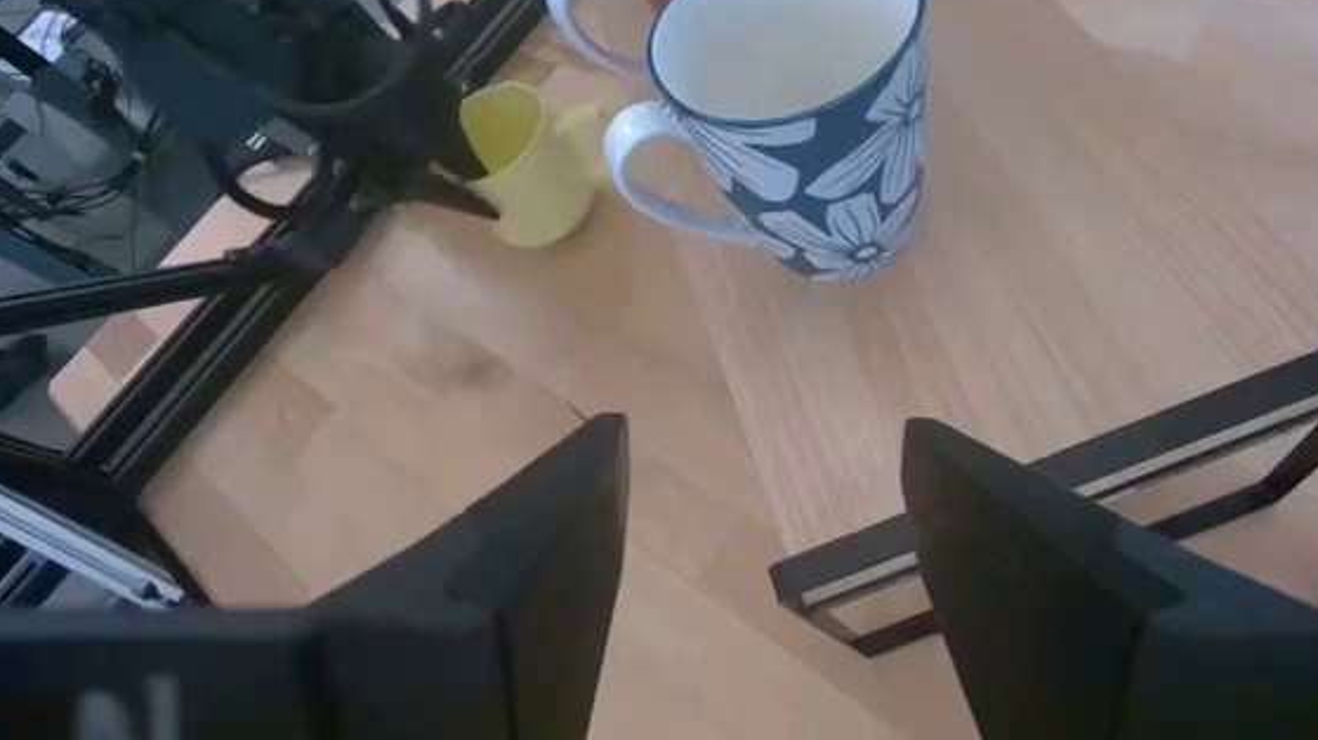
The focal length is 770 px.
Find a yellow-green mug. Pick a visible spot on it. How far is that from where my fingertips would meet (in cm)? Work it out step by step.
Where the fingertips would meet: pixel (781, 446), depth: about 10.9 cm
Yellow-green mug: pixel (543, 185), depth: about 51.0 cm
Ahead = object depth - fingertip depth = 51.0 - 10.9 = 40.1 cm
Right of the fingertips: about -12.0 cm
Down from the fingertips: about -10.6 cm
Distance = sqrt(ahead^2 + right^2 + down^2) = sqrt(40.1^2 + (-12.0)^2 + (-10.6)^2) = 43.2 cm
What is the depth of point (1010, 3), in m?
0.343
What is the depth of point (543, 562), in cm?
6.2
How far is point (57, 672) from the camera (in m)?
0.034
